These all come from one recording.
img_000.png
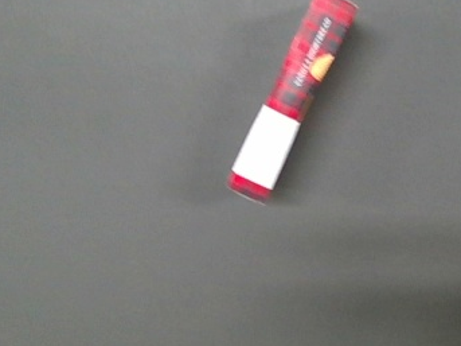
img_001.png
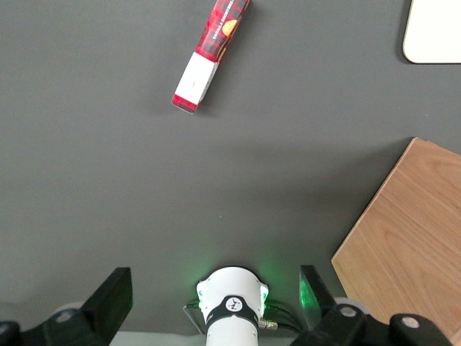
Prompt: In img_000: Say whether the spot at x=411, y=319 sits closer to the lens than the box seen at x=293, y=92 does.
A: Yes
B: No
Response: B

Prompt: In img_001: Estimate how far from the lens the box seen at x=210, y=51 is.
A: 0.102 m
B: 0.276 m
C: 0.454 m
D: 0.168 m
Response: C

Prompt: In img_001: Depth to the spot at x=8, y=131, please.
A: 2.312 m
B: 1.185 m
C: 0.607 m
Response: C

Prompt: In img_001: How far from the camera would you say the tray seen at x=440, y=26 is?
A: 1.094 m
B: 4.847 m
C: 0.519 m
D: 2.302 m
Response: C

